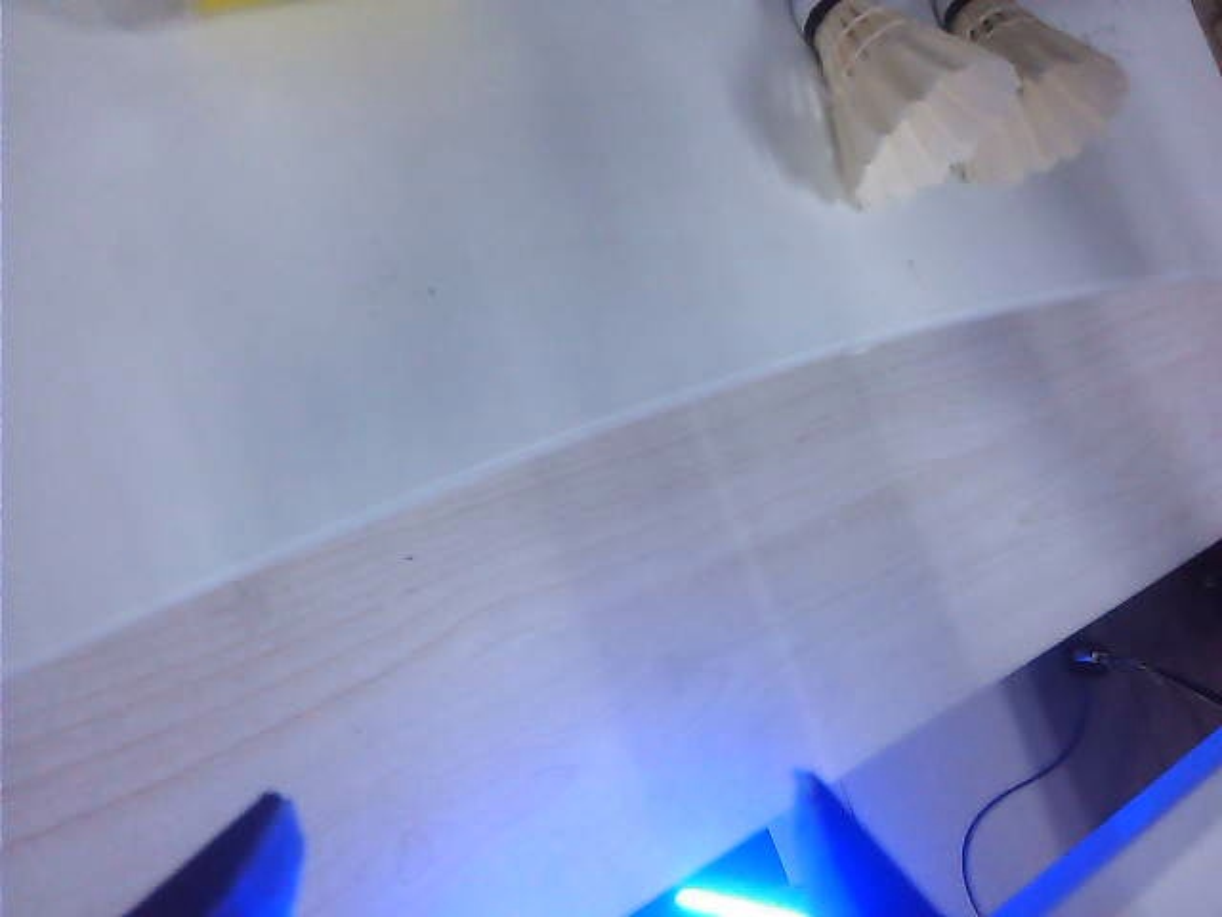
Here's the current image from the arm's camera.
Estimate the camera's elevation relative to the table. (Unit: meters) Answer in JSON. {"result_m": 0.235}
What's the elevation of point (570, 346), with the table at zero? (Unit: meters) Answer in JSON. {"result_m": 0.000}
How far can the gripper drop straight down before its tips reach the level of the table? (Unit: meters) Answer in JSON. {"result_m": 0.139}
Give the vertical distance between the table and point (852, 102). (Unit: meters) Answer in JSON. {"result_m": 0.023}
